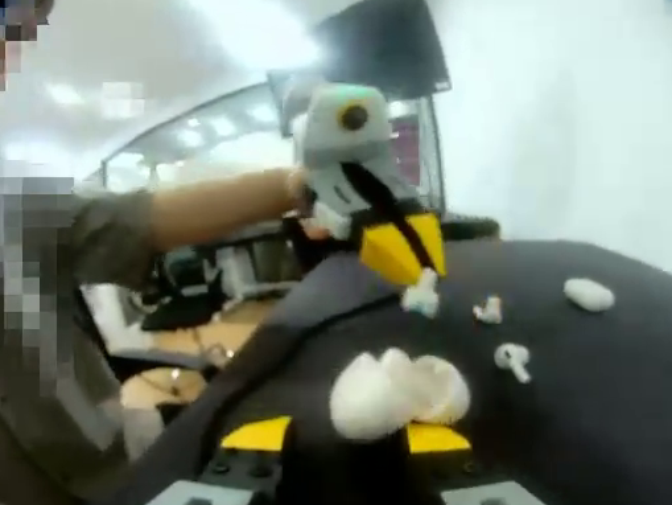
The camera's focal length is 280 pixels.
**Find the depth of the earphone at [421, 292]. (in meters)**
0.155 m

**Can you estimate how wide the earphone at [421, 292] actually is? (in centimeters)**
1.8 cm

